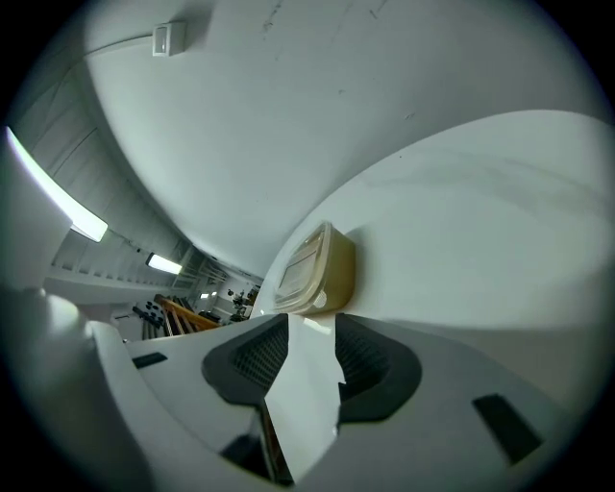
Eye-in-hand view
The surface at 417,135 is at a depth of 20.1 cm.
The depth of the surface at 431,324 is 7.8 cm.
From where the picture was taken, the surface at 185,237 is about 222.6 cm away.
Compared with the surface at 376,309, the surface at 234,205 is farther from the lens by 54.9 cm.
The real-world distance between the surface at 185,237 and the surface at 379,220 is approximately 312.1 cm.
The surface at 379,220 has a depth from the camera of 18.8 cm.
